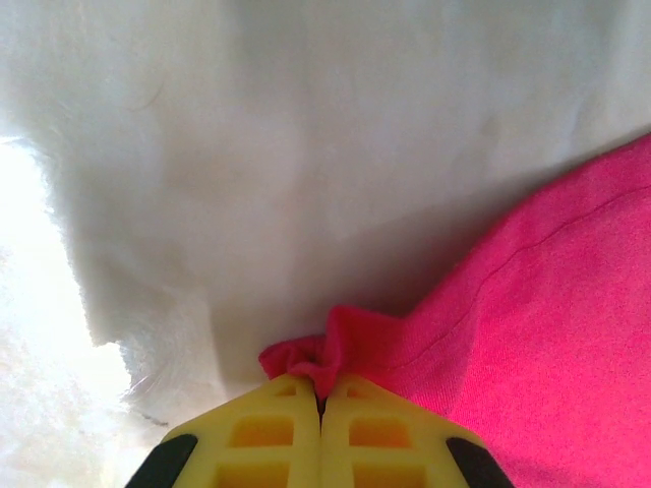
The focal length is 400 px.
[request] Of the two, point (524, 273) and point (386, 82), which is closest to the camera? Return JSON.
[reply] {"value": "point (386, 82)"}
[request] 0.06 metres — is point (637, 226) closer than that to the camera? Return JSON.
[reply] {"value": false}
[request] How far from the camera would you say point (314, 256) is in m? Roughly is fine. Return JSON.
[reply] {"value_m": 0.08}
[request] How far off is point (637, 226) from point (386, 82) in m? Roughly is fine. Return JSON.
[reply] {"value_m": 0.08}
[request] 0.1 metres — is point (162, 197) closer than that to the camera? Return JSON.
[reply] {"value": true}
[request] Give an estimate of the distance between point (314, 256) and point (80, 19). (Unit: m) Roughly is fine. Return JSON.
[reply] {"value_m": 0.05}
